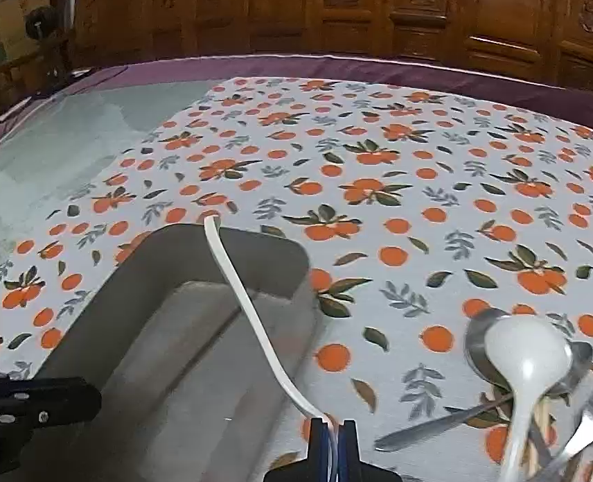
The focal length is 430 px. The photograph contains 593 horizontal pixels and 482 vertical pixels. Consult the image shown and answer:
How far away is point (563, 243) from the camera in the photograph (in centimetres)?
31.9

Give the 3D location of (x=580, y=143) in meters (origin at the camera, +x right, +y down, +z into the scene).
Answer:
(0.373, -0.152, 0.476)

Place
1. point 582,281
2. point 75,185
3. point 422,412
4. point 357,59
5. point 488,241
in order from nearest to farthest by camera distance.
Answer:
point 422,412 < point 582,281 < point 488,241 < point 75,185 < point 357,59

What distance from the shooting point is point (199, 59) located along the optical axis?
1376mm

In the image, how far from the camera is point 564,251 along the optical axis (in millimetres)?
311

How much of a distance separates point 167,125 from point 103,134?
12.3 cm

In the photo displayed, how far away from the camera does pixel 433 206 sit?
0.37 meters

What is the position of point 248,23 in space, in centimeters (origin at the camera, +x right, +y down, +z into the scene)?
(-17.5, -75.6, 133.4)

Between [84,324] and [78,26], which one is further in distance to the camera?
[78,26]

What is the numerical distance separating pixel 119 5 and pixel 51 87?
0.44m

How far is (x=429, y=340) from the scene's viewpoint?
0.836ft

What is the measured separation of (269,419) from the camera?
212 mm

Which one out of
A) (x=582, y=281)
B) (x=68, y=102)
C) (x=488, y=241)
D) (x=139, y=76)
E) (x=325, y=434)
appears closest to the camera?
(x=325, y=434)

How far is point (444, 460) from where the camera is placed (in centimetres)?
19.2

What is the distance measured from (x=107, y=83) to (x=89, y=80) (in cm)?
20.4

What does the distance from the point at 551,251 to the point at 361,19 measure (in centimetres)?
110.8

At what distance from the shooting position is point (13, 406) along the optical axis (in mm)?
132

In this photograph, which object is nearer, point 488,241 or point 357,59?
point 488,241

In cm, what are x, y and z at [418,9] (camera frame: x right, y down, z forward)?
(33.1, -70.2, 109.5)

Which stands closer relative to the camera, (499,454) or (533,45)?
(499,454)

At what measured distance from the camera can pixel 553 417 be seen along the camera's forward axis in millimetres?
200

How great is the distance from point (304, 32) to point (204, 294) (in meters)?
1.21

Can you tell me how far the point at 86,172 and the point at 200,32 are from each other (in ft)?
3.69
